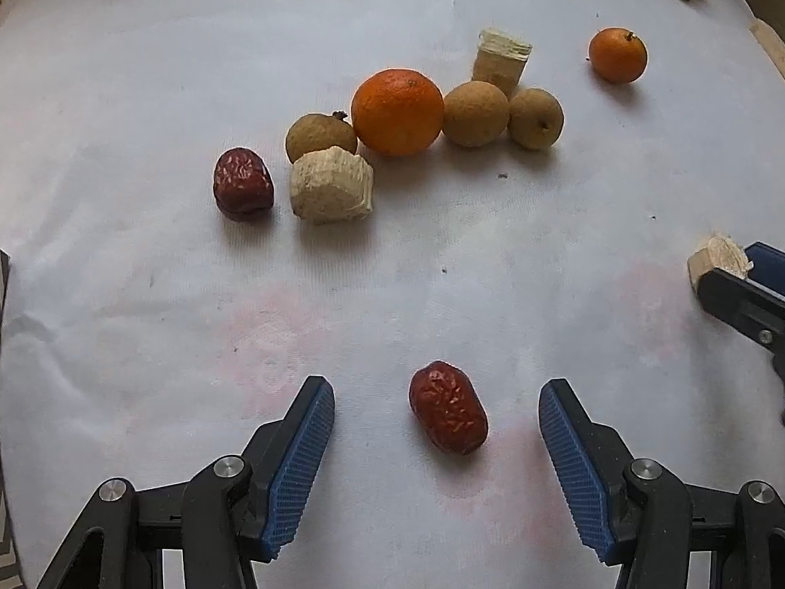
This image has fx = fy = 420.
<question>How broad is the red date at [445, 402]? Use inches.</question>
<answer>0.7in</answer>
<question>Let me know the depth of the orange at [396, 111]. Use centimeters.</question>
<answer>13.4cm</answer>
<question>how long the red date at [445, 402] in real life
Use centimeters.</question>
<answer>2.9cm</answer>
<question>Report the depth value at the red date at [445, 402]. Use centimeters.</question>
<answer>11.6cm</answer>
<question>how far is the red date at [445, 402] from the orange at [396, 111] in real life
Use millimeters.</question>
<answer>96mm</answer>
